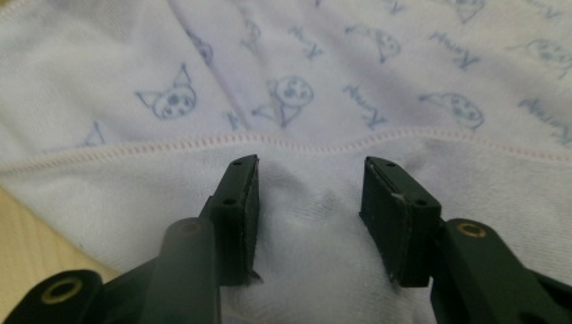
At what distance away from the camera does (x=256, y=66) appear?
0.526 feet

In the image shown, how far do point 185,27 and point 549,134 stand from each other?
19.5 centimetres

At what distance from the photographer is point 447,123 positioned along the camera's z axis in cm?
13.2

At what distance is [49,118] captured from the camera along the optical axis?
145mm

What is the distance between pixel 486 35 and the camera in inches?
6.65

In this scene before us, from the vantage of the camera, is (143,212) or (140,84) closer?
(143,212)

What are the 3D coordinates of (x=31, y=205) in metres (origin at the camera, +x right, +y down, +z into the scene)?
(-0.104, 0.018, 0.119)

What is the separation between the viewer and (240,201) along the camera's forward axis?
73mm

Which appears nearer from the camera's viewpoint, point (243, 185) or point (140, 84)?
point (243, 185)

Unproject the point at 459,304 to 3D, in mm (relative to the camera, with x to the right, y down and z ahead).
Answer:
(36, 30, 60)

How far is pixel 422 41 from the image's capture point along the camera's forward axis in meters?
0.170

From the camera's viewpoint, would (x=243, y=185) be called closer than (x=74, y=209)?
Yes

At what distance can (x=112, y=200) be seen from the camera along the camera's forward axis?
11.8 cm

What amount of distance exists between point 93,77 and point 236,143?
100 mm

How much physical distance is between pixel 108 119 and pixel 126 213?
58 millimetres

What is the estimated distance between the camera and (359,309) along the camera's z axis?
86mm

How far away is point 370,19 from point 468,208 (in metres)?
0.126

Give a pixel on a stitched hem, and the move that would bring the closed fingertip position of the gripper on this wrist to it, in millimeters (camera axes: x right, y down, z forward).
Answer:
(204, 143), offset (-44, -14, 13)
